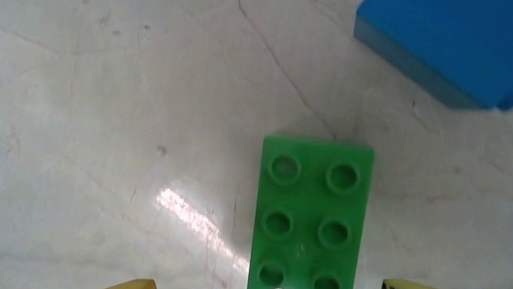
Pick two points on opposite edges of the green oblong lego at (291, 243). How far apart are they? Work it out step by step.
Actual span ≈ 3.1 cm
Opposite edges: (253, 238), (358, 252)
Apparent span = √((358 − 253)² + (252 − 238)²) = 106 px
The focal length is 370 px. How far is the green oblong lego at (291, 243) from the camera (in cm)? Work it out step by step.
Depth = focal length × actual span / apparent span = 370 × 3.1 / 106 = 10.8 cm
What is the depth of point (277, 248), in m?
0.109
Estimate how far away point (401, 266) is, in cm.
12.2
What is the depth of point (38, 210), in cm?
15.0
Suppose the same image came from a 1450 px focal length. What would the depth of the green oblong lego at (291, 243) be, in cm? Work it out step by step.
Depth = focal length × actual span / apparent span = 1450 × 3.1 / 106 = 42.4 cm
